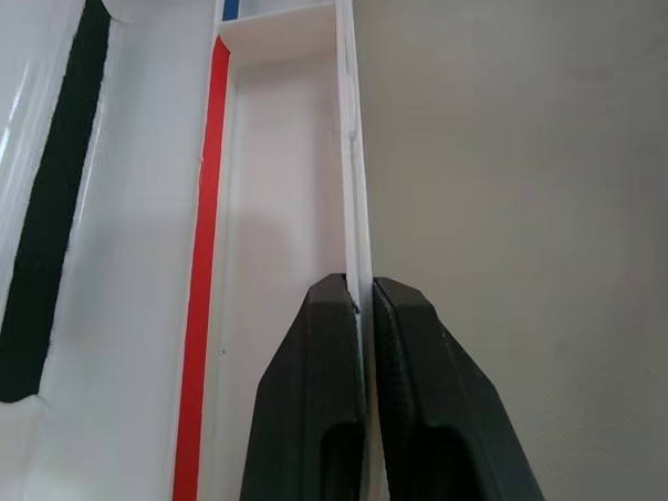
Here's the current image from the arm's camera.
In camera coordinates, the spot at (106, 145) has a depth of 128mm.
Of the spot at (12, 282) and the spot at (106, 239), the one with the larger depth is the spot at (106, 239).
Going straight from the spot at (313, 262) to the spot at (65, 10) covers 107mm.
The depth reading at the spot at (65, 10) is 129mm.
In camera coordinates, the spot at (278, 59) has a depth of 132mm.
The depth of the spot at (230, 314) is 110mm.
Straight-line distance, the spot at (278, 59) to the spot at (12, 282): 93mm.
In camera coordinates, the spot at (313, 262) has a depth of 111mm.
